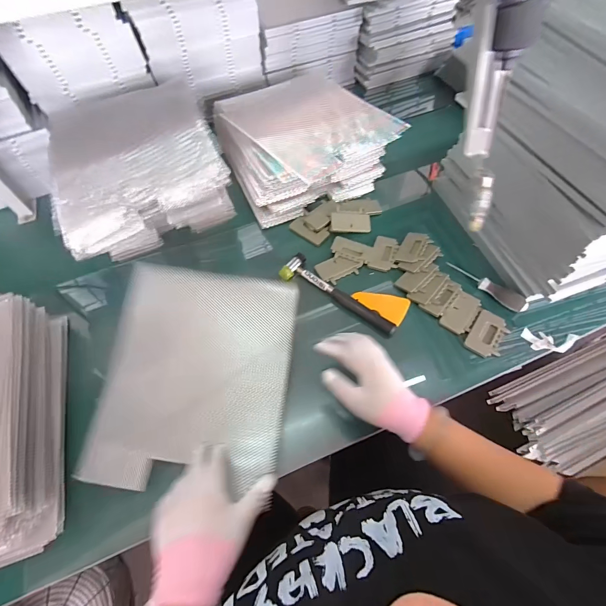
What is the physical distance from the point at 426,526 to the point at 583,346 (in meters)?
0.681

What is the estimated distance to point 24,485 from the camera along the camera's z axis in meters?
0.417

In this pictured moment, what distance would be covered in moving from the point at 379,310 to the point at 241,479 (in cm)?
36.7

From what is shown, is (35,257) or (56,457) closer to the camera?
(56,457)

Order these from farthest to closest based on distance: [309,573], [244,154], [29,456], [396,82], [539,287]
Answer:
[396,82] > [244,154] > [539,287] > [29,456] > [309,573]

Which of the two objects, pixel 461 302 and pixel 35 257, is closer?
pixel 461 302

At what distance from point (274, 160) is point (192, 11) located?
426 millimetres

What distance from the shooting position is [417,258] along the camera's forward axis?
0.650 metres

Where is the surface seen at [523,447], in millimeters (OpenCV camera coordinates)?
(421, 275, 628)

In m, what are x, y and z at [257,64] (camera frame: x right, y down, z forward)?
(-0.121, -0.626, 0.867)

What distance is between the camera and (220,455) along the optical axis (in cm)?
43.9

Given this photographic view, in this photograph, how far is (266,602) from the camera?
26.1 centimetres

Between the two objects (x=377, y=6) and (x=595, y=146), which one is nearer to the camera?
(x=595, y=146)

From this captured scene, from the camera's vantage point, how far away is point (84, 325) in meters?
1.033

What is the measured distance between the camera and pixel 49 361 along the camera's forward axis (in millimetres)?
542

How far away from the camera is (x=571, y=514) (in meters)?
0.357

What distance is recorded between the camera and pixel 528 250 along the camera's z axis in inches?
21.93

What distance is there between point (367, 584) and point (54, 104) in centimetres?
101.9

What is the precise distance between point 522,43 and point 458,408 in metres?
0.668

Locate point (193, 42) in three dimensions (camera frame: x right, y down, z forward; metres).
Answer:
(-0.259, -0.615, 0.778)

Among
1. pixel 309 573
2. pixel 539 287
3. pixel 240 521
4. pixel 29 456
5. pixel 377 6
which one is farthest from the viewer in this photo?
pixel 377 6

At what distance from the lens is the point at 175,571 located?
1.060 ft

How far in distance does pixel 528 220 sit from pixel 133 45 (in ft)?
2.852
